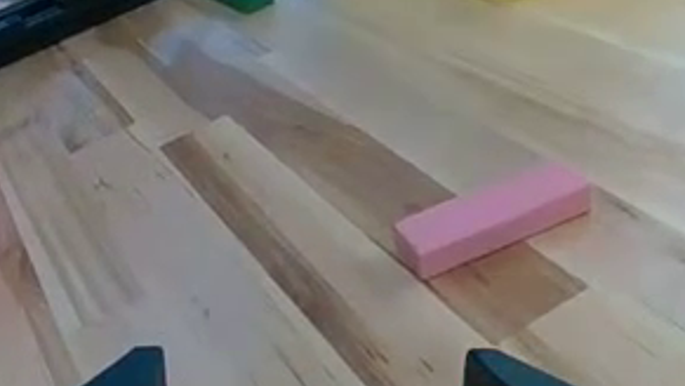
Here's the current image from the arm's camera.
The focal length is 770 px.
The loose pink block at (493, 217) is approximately 2.6 cm in width.
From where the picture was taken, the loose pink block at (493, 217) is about 29.4 cm away.
